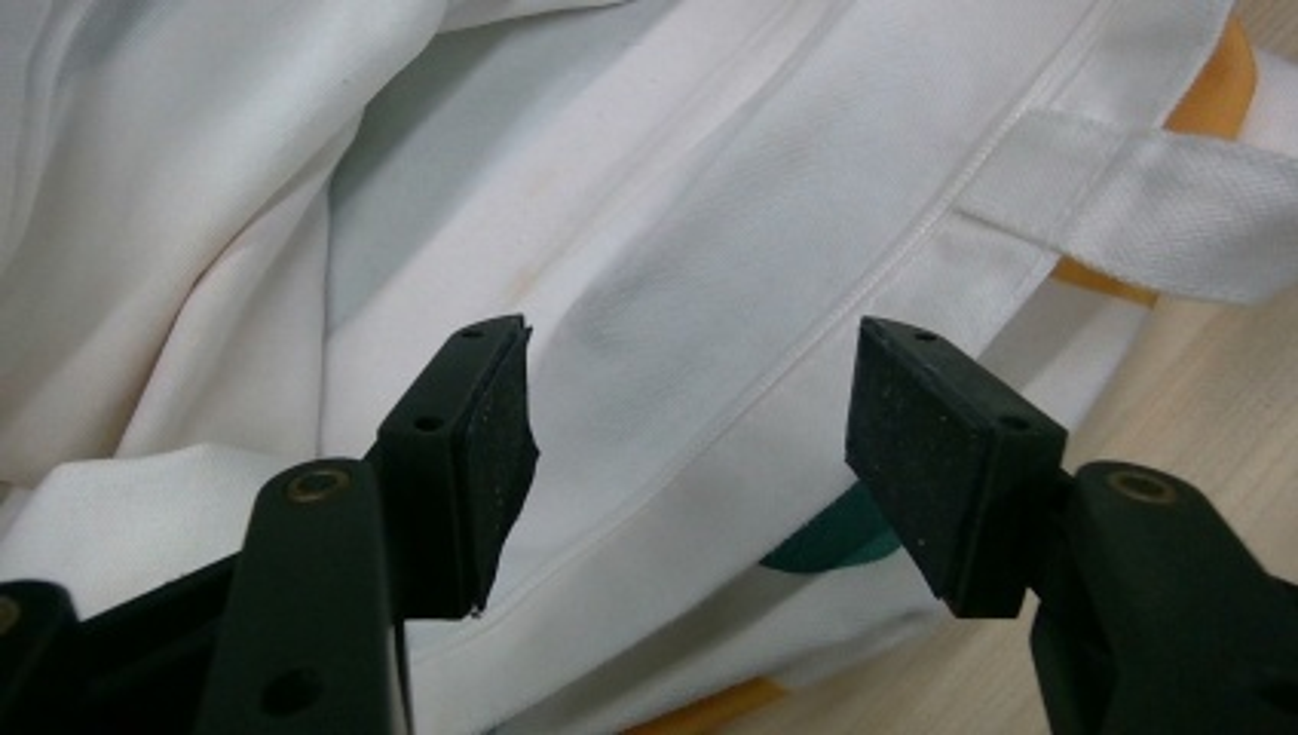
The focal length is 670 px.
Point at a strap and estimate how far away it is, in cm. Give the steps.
Location: (1164, 206)
Endpoints: (1121, 278), (1147, 130)
Apparent span = sqrt((1147 - 1121)^2 + (278 - 130)^2) = 150 px
Actual span: about 2.5 cm
Depth = focal length * actual span / apparent span = 670 * 2.5 / 150 = 11.2 cm
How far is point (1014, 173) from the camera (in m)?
0.123
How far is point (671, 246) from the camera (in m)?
0.150
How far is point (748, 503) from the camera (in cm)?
12.2
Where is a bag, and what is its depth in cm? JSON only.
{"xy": [696, 176], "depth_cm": 15.2}
